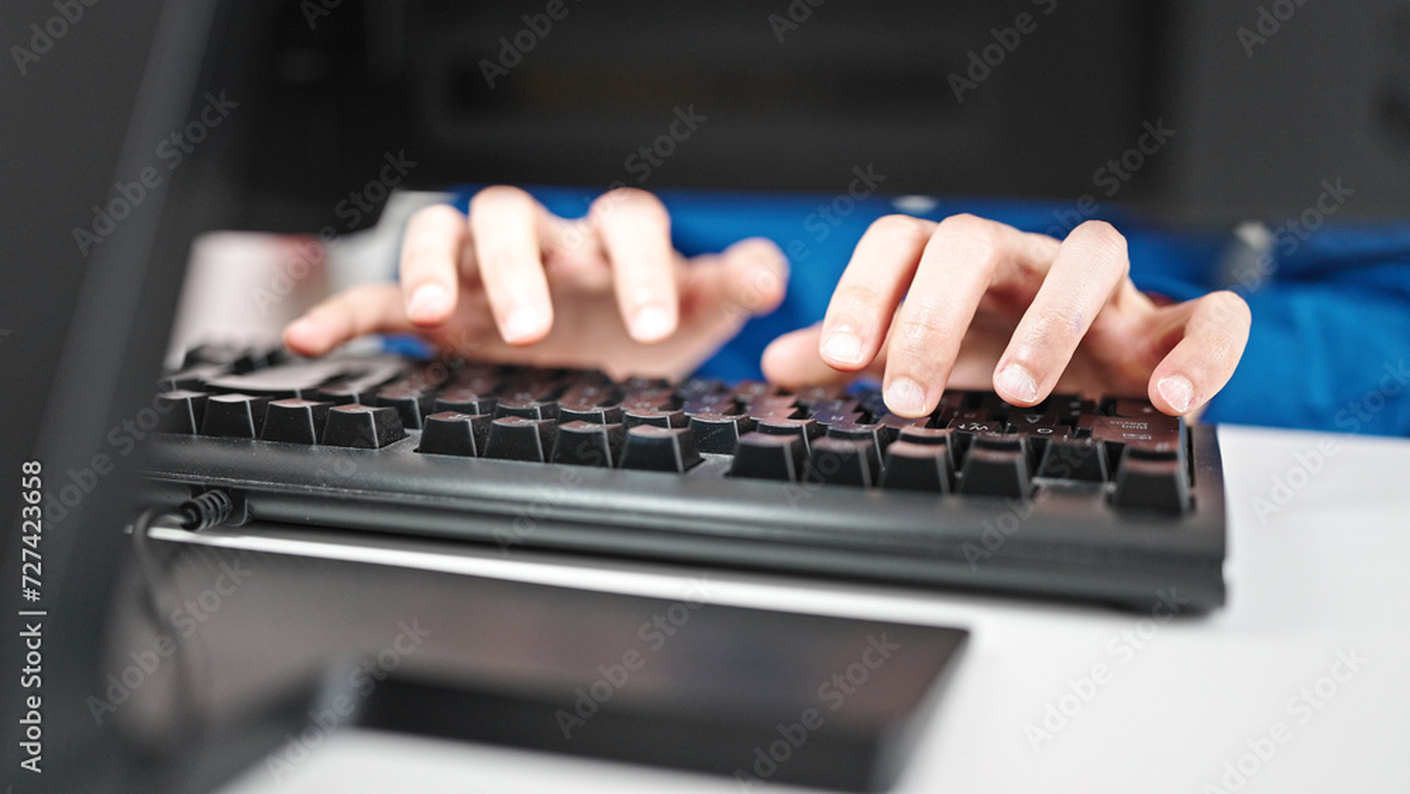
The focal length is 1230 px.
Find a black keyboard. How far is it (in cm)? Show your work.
Pixel: (714, 475)
Endpoints: (164, 425), (1221, 518)
Size in pixels = √((1221 - 164)² + (518 - 425)²) = 1061 px
Physical size ≈ 30.0 cm
Distance from the camera = focal length × physical size / size in pixels = 1230 × 30.0 / 1061 = 34.8 cm
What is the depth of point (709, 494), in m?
0.333
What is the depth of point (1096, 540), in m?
0.304
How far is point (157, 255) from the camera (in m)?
0.262
